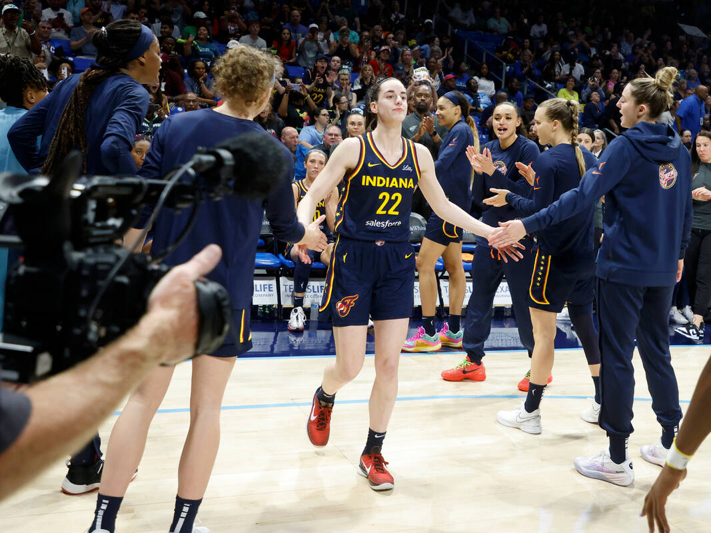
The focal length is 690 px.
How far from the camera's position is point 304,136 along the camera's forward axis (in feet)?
30.8

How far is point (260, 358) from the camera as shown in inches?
235

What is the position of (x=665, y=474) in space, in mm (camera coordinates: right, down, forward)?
(812, 544, 1805)

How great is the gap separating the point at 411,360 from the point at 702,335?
3.75 meters

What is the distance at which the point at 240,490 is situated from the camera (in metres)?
3.52

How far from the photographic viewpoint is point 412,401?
4.99 metres

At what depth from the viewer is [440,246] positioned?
6484mm

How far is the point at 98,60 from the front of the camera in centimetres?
306

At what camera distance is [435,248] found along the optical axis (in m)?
6.50

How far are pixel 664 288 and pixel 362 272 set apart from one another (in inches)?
63.9

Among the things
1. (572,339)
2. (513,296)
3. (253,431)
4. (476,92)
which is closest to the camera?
(253,431)

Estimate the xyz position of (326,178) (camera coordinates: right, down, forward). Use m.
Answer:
(-0.15, -0.46, 3.62)

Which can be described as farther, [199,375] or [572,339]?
[572,339]

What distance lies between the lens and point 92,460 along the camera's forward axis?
3.37m

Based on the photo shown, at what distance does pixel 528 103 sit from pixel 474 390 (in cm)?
961

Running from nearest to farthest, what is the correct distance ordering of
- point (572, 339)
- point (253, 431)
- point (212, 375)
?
point (212, 375)
point (253, 431)
point (572, 339)

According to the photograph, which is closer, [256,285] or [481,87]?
[256,285]

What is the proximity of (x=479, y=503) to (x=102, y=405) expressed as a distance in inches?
113

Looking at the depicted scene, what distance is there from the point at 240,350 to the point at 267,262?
15.8 ft

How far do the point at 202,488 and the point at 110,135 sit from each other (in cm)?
148

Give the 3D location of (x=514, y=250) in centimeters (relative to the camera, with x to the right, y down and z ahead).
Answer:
(104, -11, 449)

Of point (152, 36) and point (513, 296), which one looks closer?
point (152, 36)

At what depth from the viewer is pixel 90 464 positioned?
3355 millimetres
